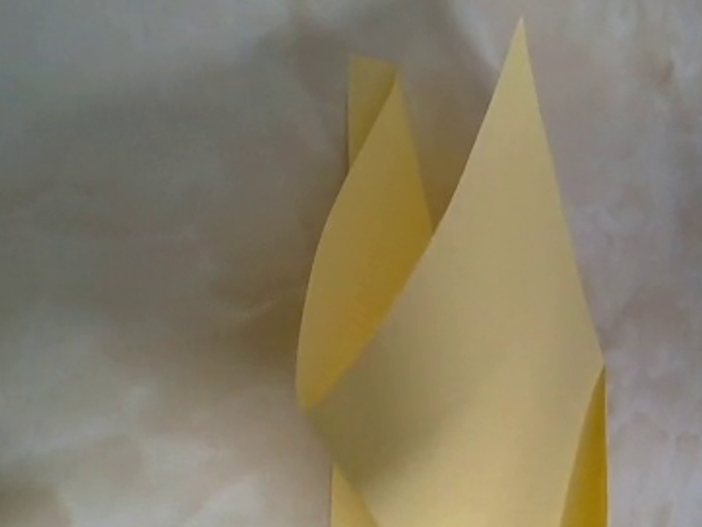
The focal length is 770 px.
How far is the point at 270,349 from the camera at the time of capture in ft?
0.448

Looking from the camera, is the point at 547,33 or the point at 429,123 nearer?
the point at 429,123

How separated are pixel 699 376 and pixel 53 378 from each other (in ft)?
0.689

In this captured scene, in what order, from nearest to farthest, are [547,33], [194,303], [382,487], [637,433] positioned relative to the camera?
[382,487] → [194,303] → [547,33] → [637,433]

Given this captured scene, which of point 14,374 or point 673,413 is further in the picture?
point 673,413

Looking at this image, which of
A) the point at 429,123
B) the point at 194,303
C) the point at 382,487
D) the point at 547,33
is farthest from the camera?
the point at 547,33

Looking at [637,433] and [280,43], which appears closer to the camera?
[280,43]

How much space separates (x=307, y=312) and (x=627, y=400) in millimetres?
121

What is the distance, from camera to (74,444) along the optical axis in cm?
11.4

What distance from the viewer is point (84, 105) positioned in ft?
0.381

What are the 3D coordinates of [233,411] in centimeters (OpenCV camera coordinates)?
(-2.0, 2.6, 13.2)

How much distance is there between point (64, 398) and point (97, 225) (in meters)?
0.026

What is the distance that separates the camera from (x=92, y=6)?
0.384ft

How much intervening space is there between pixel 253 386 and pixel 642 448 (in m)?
0.143

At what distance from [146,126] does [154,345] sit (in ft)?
0.111

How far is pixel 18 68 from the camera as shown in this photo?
111mm

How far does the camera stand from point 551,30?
0.190 metres

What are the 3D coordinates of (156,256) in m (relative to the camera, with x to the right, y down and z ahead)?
(-0.030, -0.001, 0.123)

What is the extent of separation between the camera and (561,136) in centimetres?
19.3

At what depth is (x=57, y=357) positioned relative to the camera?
0.370ft

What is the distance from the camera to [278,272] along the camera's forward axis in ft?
0.451

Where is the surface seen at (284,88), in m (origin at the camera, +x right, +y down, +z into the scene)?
(-0.011, -0.030, 0.138)

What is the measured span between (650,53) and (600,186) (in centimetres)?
4.8
